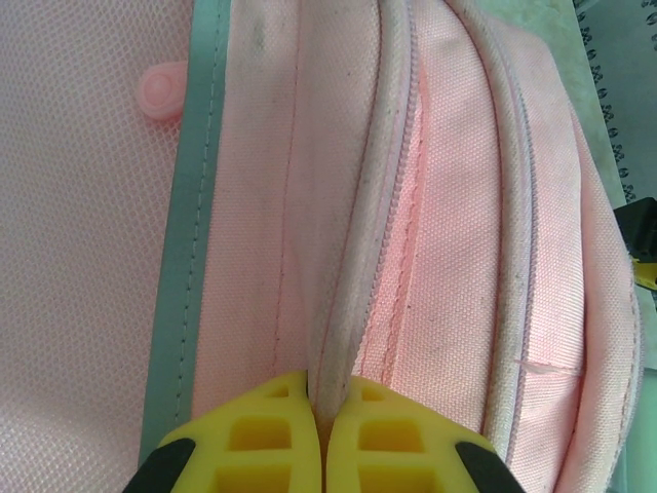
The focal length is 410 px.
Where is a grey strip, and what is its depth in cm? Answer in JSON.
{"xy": [167, 405], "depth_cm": 10.9}
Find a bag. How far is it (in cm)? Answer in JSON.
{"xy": [391, 216], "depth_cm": 8.6}
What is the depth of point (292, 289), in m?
0.111
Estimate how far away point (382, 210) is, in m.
0.084
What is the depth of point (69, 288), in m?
0.129
